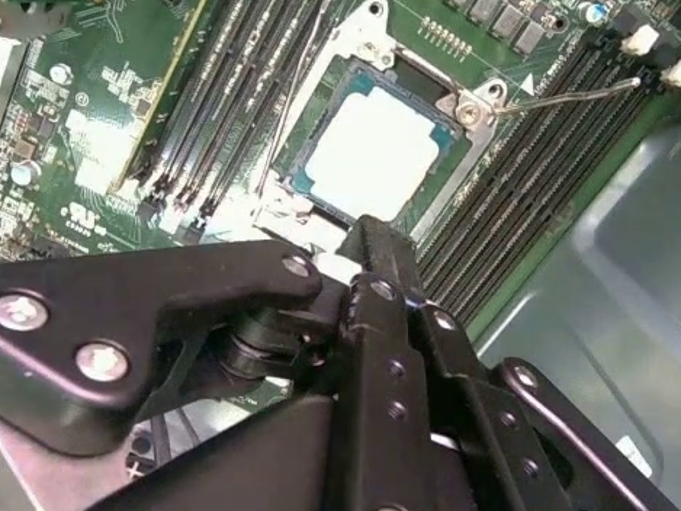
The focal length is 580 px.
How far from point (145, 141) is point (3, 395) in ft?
0.547

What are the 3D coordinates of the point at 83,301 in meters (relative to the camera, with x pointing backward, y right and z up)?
(-0.076, -0.034, -0.006)

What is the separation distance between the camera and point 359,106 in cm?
22.7

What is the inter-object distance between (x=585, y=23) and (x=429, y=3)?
61 mm

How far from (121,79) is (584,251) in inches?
7.99

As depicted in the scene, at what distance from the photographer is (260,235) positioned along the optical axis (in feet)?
0.844

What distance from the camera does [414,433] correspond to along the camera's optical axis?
3.09 inches

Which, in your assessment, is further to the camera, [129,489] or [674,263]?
[674,263]

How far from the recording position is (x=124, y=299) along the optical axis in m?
0.080

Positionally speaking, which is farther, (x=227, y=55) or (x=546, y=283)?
(x=546, y=283)

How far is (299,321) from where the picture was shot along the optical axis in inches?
4.26

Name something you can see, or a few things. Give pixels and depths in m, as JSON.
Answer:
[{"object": "cpu", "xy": [368, 156], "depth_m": 0.234}, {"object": "thin socket lever", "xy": [575, 96], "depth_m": 0.228}]

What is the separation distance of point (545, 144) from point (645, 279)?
69mm

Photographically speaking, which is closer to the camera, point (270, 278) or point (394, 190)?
point (270, 278)

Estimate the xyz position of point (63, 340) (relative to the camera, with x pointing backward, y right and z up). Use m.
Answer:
(-0.067, -0.033, -0.010)

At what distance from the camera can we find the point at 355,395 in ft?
0.266

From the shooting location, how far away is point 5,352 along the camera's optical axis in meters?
0.062

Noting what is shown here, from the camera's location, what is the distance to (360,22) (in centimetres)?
22.2
